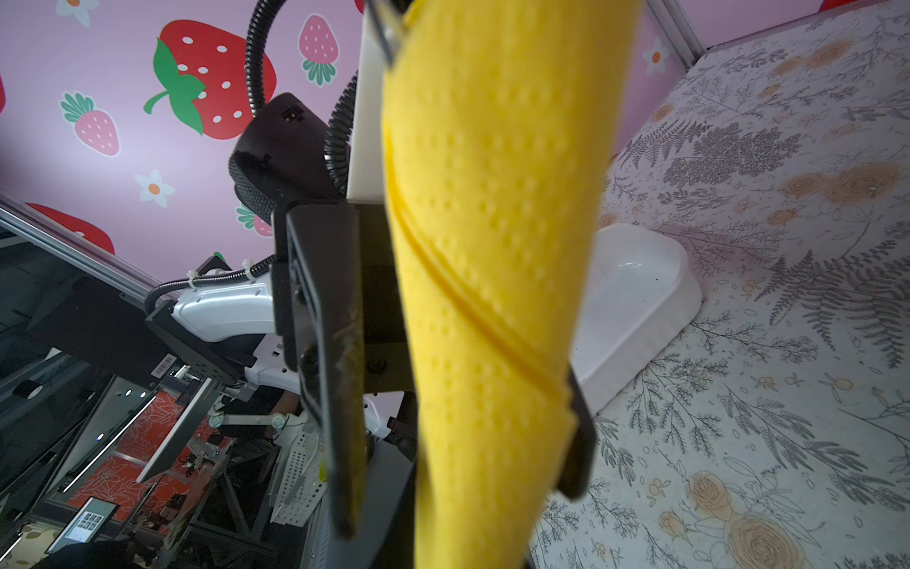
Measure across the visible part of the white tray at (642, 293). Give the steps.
True span ≈ 16.8 cm
Edge pixels: (623, 387), (656, 232)
Span in the image = √((656 - 623)² + (387 - 232)²) = 158 px
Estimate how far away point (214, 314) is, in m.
0.306
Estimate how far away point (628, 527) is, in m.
0.289
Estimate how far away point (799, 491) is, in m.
0.224
